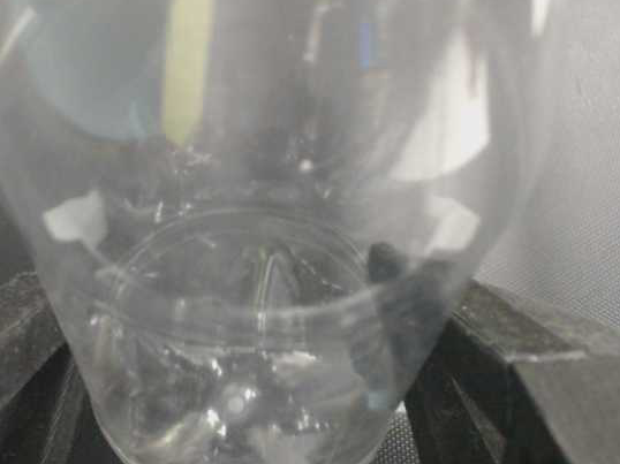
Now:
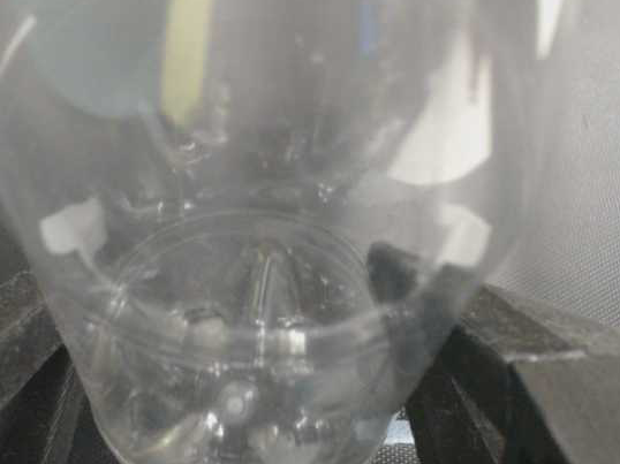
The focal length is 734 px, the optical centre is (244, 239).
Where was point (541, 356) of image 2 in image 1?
on the gripper
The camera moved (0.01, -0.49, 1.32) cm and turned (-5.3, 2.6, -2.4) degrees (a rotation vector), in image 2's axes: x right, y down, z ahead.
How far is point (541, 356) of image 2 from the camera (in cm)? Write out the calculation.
Match in image 1: it moves with the camera, so can't triangulate
Estimated depth ≈ 8.3 cm
